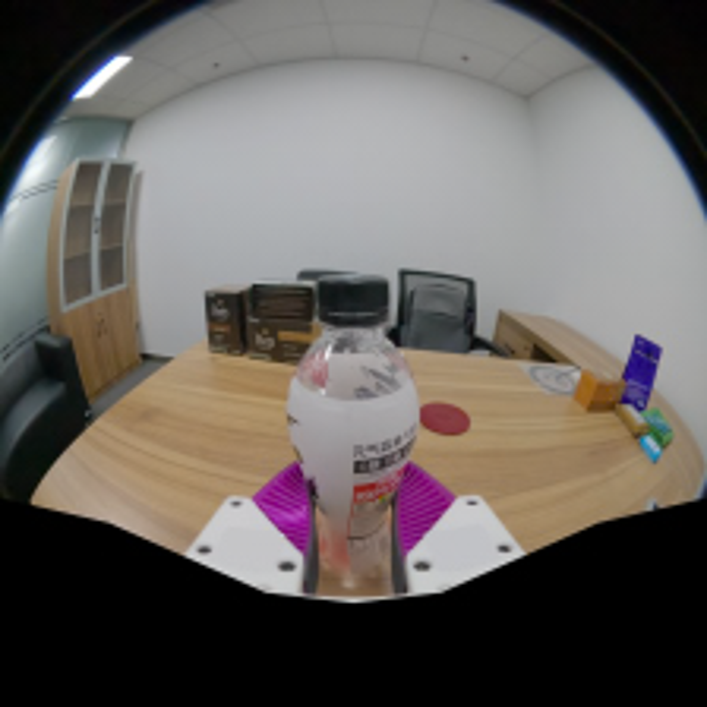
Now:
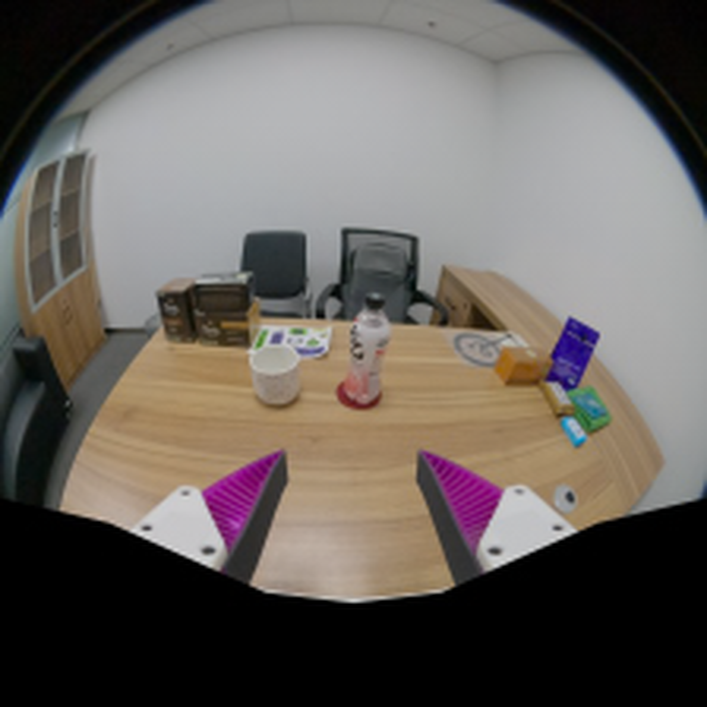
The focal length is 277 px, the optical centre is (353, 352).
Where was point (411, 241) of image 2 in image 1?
[468, 284]
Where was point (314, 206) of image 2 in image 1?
[368, 249]
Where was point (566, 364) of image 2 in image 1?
[636, 385]
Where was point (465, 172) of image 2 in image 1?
[513, 215]
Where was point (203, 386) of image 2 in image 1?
[249, 398]
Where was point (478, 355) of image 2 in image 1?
[554, 384]
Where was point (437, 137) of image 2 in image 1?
[485, 179]
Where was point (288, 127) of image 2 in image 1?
[342, 166]
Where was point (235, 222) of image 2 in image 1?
[287, 260]
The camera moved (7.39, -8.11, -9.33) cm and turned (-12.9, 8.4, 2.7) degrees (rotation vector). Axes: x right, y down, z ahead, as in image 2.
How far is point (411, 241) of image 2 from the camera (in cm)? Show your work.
Match in image 1: (468, 284)
Lens distortion: too large to triangulate
Depth ≈ 141.5 cm
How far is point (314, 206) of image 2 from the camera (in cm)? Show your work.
Match in image 1: (368, 249)
Lens distortion: too large to triangulate
Depth ≈ 156.0 cm
